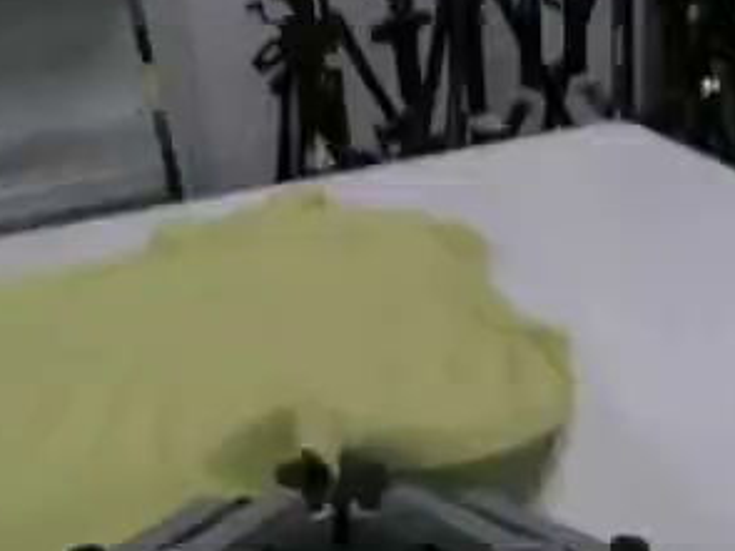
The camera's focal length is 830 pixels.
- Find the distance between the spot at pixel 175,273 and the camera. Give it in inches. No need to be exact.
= 23
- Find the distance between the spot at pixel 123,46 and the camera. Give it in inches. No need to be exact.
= 58
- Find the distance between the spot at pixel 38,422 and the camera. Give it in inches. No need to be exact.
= 17
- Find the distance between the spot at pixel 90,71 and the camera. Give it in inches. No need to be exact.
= 58
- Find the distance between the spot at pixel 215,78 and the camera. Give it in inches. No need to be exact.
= 66
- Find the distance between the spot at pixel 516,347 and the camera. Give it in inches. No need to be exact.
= 17
